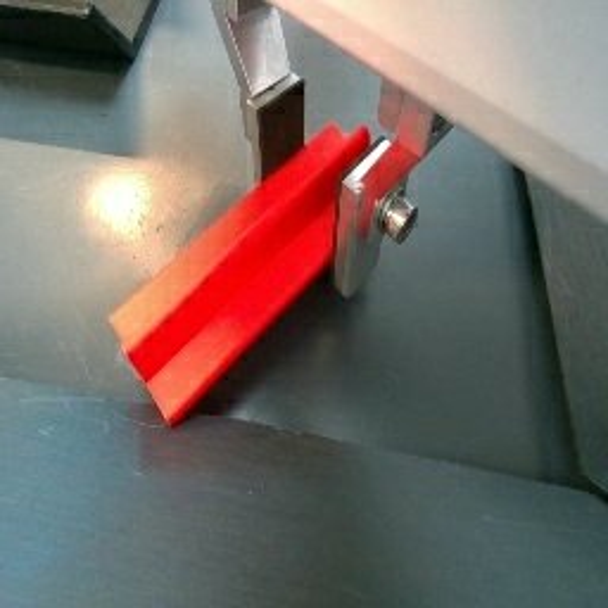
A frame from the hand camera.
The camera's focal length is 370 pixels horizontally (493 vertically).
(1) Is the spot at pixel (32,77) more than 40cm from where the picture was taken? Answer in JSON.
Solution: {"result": false}
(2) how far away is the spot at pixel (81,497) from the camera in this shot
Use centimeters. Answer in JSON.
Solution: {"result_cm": 8.7}
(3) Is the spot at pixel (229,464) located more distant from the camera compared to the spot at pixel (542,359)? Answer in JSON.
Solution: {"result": false}
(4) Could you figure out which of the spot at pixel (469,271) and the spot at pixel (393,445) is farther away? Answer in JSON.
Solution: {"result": "spot at pixel (469,271)"}
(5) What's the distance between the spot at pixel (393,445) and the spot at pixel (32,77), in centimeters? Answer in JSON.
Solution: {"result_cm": 22.7}
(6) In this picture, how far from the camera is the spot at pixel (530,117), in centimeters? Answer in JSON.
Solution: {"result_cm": 6.0}
